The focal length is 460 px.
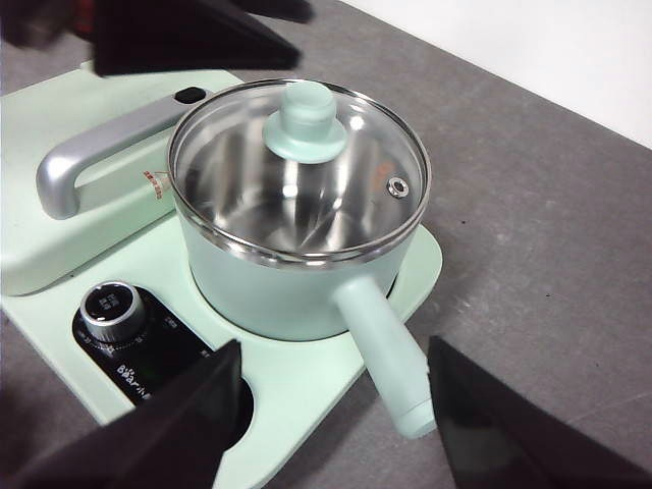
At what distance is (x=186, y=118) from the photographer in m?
0.28

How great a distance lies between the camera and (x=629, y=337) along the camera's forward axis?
0.40 m

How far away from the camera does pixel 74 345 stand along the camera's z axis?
279 millimetres

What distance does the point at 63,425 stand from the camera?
0.30 meters

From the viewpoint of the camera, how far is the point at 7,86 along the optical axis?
0.52 m

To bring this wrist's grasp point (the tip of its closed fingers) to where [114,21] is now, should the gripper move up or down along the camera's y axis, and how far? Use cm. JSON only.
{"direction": "up", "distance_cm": 11.4}

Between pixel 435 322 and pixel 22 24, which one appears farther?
pixel 435 322

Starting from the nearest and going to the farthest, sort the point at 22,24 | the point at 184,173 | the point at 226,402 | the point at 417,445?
the point at 226,402 < the point at 22,24 < the point at 184,173 < the point at 417,445

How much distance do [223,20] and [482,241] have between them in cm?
34.4

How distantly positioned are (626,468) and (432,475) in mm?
276

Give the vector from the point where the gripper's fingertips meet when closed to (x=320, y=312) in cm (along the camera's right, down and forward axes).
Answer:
(-0.9, 1.1, 14.8)

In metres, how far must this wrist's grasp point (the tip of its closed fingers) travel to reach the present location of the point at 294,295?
0.13

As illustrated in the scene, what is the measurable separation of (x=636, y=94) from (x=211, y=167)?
55.4cm

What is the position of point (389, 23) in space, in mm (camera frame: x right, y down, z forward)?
(89, -350, 737)

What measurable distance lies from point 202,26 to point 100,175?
0.18 metres

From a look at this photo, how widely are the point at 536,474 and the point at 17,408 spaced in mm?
345

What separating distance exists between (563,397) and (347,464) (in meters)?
0.18

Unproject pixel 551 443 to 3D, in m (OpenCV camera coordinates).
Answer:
(0.034, 0.032, 0.073)

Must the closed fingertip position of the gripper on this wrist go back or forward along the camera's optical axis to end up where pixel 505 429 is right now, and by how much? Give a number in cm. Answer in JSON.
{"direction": "back", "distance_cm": 4.6}

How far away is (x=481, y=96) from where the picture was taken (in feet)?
2.06

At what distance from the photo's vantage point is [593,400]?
1.180 feet

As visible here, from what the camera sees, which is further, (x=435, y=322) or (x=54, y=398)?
(x=435, y=322)

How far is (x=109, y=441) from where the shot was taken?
2.95 inches

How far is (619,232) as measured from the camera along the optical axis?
48.6 cm

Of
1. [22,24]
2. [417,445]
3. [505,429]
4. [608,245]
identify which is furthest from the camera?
[608,245]

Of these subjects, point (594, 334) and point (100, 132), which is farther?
point (594, 334)

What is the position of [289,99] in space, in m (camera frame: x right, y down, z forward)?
(-0.023, -0.076, 0.243)
